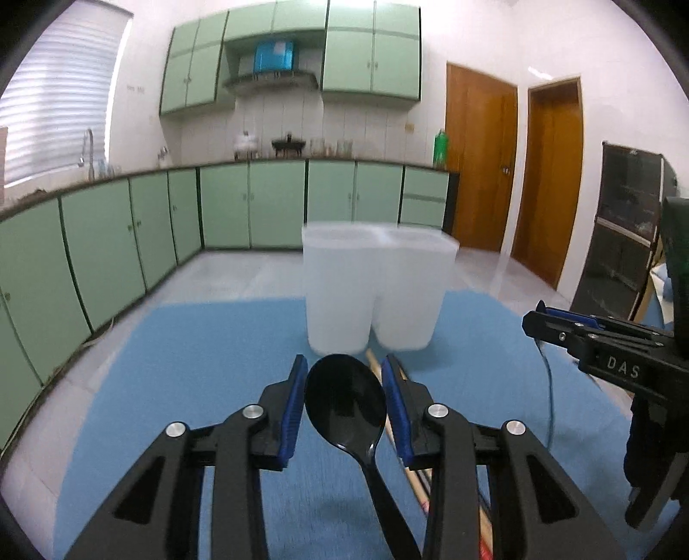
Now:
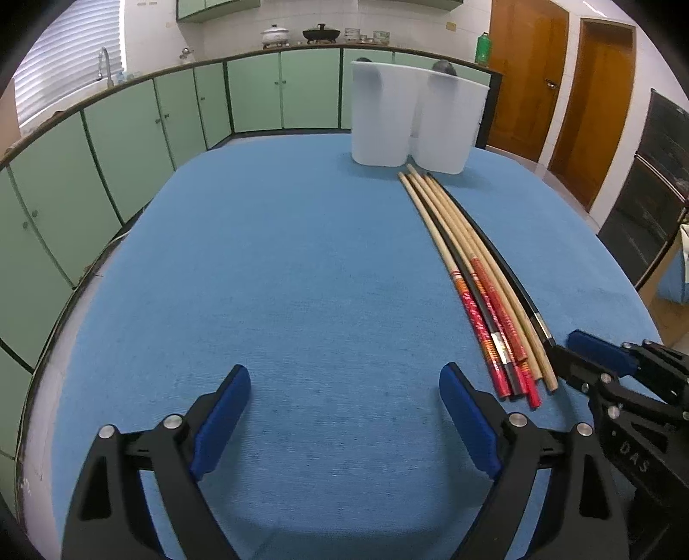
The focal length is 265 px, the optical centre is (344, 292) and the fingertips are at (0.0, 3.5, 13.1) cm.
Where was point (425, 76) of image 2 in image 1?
[384, 248]
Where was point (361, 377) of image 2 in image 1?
out of view
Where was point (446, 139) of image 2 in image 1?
[409, 312]
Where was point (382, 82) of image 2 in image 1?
[339, 262]
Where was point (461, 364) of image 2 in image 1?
out of view
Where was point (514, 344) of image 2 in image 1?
out of view
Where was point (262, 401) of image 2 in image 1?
out of view
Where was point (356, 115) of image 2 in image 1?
[313, 296]
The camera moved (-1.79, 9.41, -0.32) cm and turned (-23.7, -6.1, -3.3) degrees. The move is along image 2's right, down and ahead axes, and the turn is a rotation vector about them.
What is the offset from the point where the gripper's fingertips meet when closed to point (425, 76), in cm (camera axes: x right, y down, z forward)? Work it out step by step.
In image 1: (384, 248)
Lens distortion: too large to triangulate
Depth by eye ≈ 18.7 cm
Right of the camera ≈ 8.0 cm
Down from the camera ≈ -21.5 cm
From the fingertips = (right, down, depth) − fingertips = (8.0, -21.5, 18.7) − (0.0, 3.5, 13.1) = (8.0, -25.0, 5.6) cm
Would the fingertips close on that exact spot? no
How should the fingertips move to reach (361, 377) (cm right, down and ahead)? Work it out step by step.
In image 1: out of view, so can't triangulate
Depth by eye ≈ 12.5 cm
Right of the camera = (x − centre x) × depth / focal length = (361 − 344) × 12.5 / 265 = 0.8 cm
Down from the camera = (y − centre y) × depth / focal length = (377 − 292) × 12.5 / 265 = 4.0 cm
From the fingertips = (right, down, depth) − fingertips = (0.8, 4.0, 12.5) − (0.0, 3.5, 13.1) = (0.8, 0.5, -0.6) cm
Would the fingertips close on that exact spot? yes
